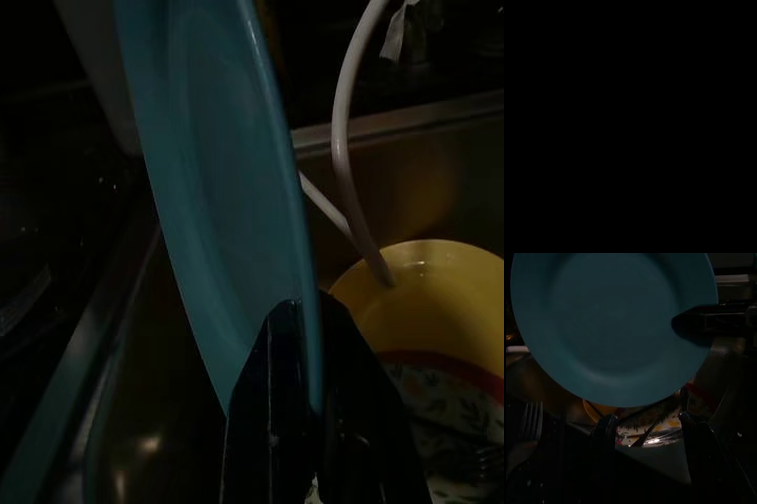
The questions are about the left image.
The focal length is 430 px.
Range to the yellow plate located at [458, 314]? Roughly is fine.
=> Maybe 37cm.
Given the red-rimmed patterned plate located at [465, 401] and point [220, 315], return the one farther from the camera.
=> the red-rimmed patterned plate located at [465, 401]
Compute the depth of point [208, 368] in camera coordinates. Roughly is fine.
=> Its depth is about 20cm.
